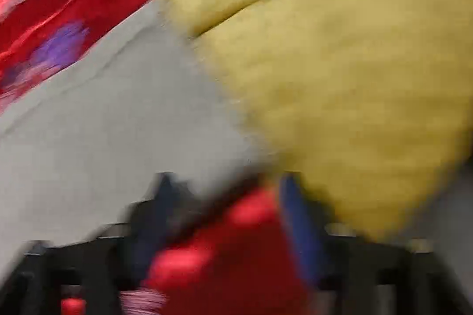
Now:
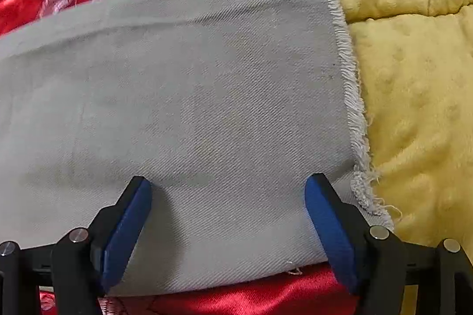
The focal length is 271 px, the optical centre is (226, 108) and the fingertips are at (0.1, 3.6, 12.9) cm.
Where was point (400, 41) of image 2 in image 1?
[241, 29]
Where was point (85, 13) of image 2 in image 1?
[28, 98]
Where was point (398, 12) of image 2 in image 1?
[239, 8]
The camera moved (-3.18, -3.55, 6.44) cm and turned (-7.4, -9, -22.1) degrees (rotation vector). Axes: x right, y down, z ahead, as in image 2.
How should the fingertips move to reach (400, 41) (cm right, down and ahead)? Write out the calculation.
Same point in image 1: (241, 29)
Lens distortion: too large to triangulate
Depth ≈ 13.7 cm
Right of the camera ≈ 10.6 cm
Down from the camera ≈ -4.1 cm
Offset = (right, down, depth) - fingertips = (10.6, -4.1, 13.7) - (0.1, 3.6, 12.9) = (10.5, -7.7, 0.8) cm
Between the fingers? no
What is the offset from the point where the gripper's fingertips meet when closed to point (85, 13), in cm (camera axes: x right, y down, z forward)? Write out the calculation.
Same point in image 1: (28, 98)
Lens distortion: too large to triangulate
Depth ≈ 15.5 cm
Right of the camera ≈ -9.4 cm
Down from the camera ≈ -6.4 cm
Offset = (right, down, depth) - fingertips = (-9.4, -6.4, 15.5) - (0.1, 3.6, 12.9) = (-9.5, -10.0, 2.6) cm
Between the fingers? no
